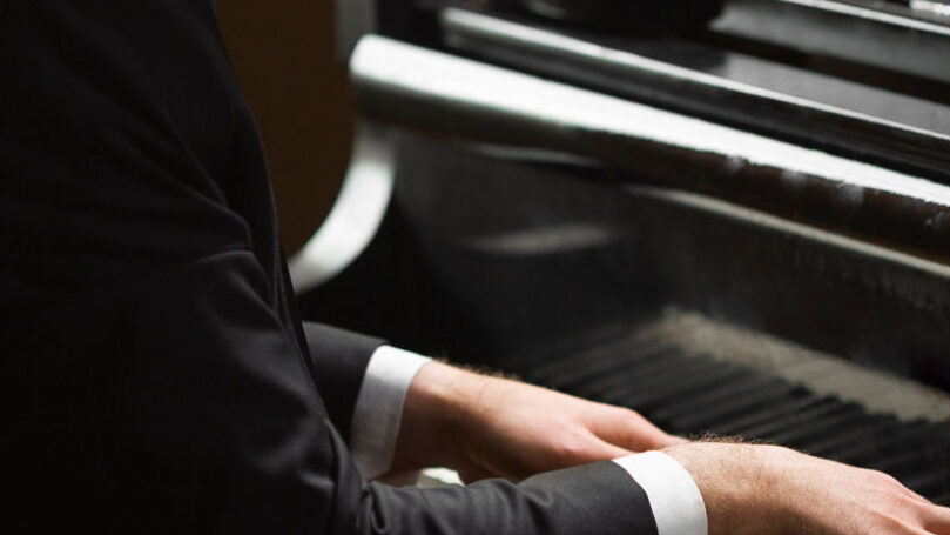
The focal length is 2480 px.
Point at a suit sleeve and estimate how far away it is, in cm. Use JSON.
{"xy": [339, 369], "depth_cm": 147.4}
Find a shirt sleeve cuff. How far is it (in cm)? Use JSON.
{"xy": [672, 527], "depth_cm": 117.3}
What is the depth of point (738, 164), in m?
1.357
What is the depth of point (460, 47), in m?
1.605
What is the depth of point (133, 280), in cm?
108.4
